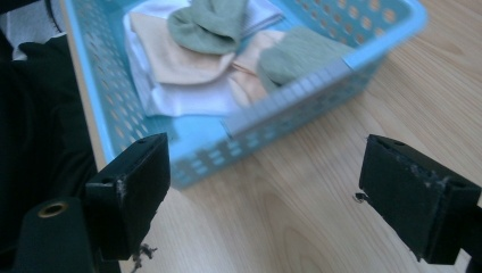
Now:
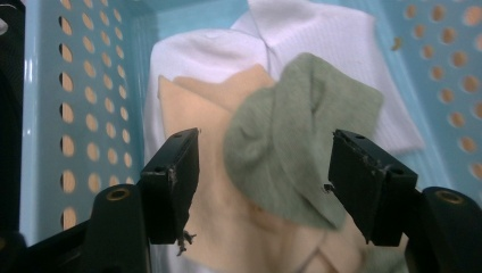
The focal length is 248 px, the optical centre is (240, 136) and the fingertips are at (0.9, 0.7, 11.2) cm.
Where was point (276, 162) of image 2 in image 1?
[199, 29]
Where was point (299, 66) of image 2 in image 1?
out of view
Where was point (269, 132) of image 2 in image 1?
[192, 19]
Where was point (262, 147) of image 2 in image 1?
[189, 25]
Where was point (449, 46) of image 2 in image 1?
out of view
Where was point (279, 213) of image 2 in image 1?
[208, 52]
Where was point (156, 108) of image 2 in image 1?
[131, 39]
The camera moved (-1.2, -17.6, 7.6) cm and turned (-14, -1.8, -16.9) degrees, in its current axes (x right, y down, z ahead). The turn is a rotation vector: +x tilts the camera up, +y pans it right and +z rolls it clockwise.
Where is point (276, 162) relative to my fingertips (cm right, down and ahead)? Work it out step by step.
Match in image 1: (199, 29)
Lens distortion: small
With the camera's turn undone = (199, 29) rotated by (14, 1.8, 16.9) degrees = (249, -60)
Disparity in y = -60 - 162 = -222 px
Pixels from centre = -60 - 136 = -196 px
Depth = (focal length * move down - pixels from centre * move ahead) / disparity = (248 * (-17.6) - (-196) * 7.6) / (-222) = (-4364.8 - (-1489.6)) / (-222) = -2875.2 / (-222) = 13.0 cm
Right of the camera = (x - centre x) * depth / focal length = (276 - 240) * 13.0 / 248 = 1.9 cm
Down from the camera = (y - centre y) * depth / focal length = (162 - 136) * 13.0 / 248 = 1.4 cm
From the fingertips = (right, down, depth) - fingertips = (1.9, 1.4, 13.0) - (0.9, 0.7, 11.2) = (1.0, 0.7, 1.8) cm
Would the fingertips close on that exact spot? maybe
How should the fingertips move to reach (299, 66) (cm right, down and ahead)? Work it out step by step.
Match in image 1: out of view, so can't triangulate
Estimated depth ≈ 13.5 cm
Right of the camera = (x - centre x) * depth / focal length = (299 - 240) * 13.5 / 248 = 3.2 cm
Down from the camera = (y - centre y) * depth / focal length = (66 - 136) * 13.5 / 248 = -3.8 cm
From the fingertips = (right, down, depth) - fingertips = (3.2, -3.8, 13.5) - (0.9, 0.7, 11.2) = (2.3, -4.5, 2.3) cm
Would the fingertips close on that exact spot? no
